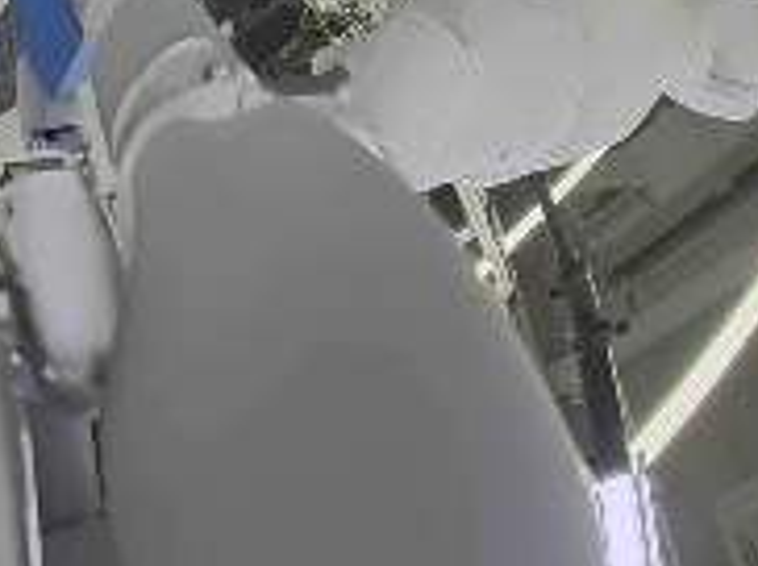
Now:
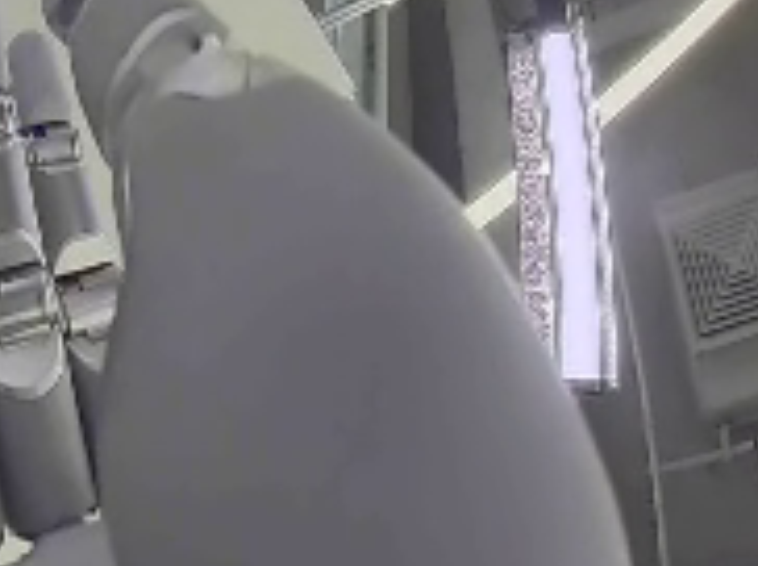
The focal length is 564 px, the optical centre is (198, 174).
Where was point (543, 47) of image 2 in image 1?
[605, 488]
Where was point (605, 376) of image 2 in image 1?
out of view
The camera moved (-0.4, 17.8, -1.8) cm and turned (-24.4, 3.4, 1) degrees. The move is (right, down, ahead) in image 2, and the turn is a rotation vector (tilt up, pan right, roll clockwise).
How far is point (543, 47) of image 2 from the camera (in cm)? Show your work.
Same point in image 1: (605, 488)
Lens distortion: too large to triangulate
Estimated depth ≈ 65.0 cm
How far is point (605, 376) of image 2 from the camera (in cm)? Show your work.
Same point in image 1: out of view, so can't triangulate
Estimated depth ≈ 48.3 cm
